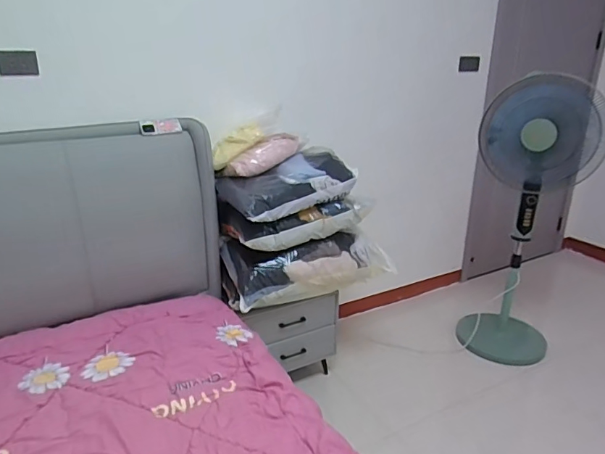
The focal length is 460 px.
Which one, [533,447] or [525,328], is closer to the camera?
[533,447]

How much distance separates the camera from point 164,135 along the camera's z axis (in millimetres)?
1681

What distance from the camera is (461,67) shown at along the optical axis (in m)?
2.44

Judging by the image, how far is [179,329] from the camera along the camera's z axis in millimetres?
1542

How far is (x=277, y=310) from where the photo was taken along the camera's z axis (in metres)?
1.84

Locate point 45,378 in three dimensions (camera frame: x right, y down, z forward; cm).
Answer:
(-74.2, 43.8, 129.3)

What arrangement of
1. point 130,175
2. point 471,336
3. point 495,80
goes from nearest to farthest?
1. point 130,175
2. point 471,336
3. point 495,80

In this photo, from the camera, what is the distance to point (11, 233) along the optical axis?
1452 mm

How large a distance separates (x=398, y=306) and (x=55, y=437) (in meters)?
1.66

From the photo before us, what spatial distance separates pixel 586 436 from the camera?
6.118 feet

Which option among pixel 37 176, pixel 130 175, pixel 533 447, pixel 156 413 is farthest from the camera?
pixel 533 447

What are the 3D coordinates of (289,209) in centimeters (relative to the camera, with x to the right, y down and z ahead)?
(-5.0, -6.5, 169.5)

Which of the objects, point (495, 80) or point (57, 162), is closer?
point (57, 162)

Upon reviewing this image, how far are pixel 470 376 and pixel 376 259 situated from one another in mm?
752

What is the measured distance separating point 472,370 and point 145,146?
172.8 cm

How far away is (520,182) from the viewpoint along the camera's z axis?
80.33 inches

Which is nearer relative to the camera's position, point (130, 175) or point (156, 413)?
point (156, 413)

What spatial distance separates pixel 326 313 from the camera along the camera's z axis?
195.4 centimetres

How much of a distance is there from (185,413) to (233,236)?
2.385ft

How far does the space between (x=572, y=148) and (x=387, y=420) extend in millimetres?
1402

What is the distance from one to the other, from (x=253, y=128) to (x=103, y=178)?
57.1 centimetres

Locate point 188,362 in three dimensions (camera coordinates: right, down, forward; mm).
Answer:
(-347, 413, 1387)

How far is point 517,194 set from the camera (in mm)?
2097
